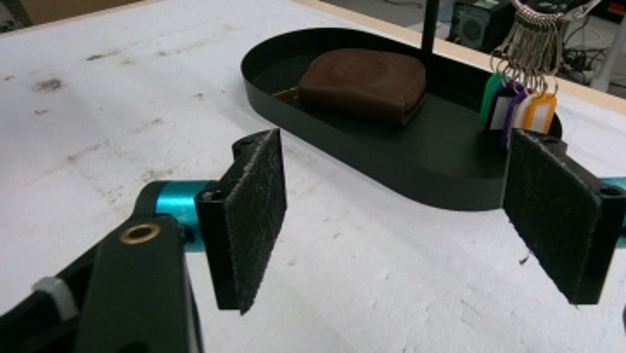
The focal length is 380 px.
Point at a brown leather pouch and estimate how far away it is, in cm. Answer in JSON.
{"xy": [360, 83], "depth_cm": 32.5}
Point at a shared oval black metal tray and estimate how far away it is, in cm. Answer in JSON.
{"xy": [436, 160], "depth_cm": 29.2}
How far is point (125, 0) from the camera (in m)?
1.60
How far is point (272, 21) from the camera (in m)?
0.51
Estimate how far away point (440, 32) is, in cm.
181.5
